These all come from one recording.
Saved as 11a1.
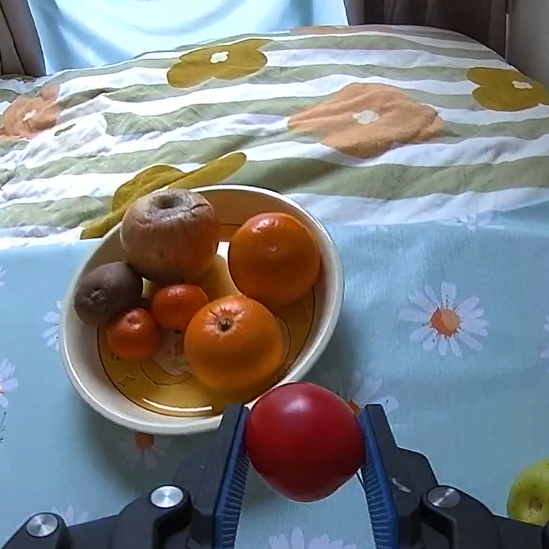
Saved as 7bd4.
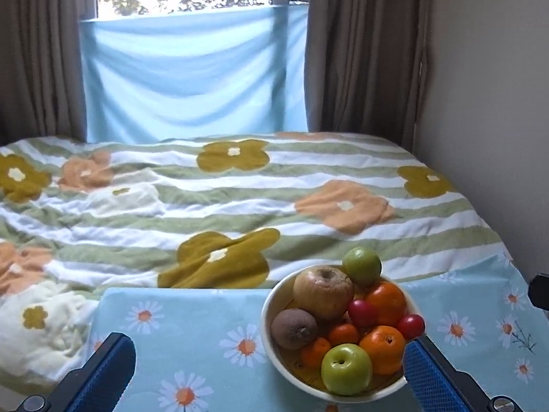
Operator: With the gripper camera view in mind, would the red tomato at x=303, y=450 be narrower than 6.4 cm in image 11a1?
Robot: yes
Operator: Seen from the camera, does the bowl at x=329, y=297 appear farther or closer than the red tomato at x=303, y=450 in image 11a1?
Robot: farther
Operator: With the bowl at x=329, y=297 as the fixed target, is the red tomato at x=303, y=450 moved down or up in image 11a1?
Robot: up
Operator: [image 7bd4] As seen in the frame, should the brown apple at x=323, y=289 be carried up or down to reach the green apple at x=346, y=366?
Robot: down
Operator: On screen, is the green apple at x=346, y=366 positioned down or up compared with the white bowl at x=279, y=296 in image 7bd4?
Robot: down
